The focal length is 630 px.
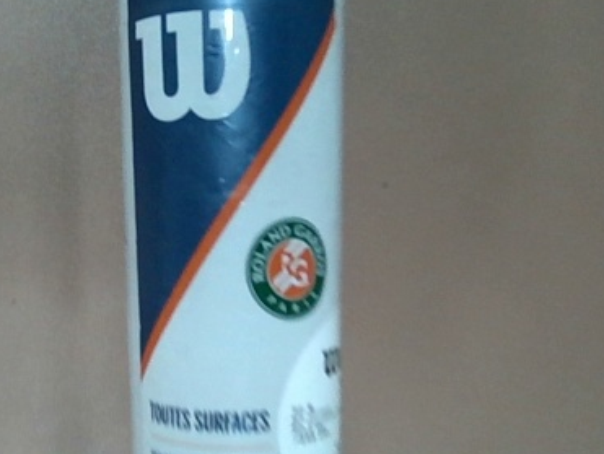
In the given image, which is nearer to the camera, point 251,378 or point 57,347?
point 251,378

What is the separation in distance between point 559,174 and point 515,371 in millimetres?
89

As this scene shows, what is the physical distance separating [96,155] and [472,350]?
182 millimetres

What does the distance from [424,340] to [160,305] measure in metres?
0.136

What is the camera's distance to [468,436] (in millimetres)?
287

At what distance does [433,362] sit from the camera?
281 millimetres

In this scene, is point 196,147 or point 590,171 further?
point 590,171

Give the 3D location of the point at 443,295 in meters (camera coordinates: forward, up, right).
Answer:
(0.281, -0.030, 0.061)

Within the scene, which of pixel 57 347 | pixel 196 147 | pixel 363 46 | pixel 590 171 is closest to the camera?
pixel 196 147

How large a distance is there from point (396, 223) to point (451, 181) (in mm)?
30

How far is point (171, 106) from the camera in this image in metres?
0.183

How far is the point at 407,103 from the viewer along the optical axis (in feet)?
0.901

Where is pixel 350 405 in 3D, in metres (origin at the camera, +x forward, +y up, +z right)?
(0.273, -0.078, 0.021)

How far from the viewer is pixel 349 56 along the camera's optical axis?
26.8 centimetres

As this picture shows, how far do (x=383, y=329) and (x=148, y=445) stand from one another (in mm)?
119

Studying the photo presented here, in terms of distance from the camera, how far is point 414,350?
0.915 feet

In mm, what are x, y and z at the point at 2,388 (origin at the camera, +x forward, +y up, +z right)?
(237, -65, -120)

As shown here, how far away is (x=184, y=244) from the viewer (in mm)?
183

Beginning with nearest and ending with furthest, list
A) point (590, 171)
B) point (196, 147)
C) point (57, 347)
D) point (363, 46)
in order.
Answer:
point (196, 147)
point (57, 347)
point (363, 46)
point (590, 171)

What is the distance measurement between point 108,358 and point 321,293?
104mm

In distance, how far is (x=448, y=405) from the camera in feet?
0.931

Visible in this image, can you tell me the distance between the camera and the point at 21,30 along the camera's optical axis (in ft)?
0.776
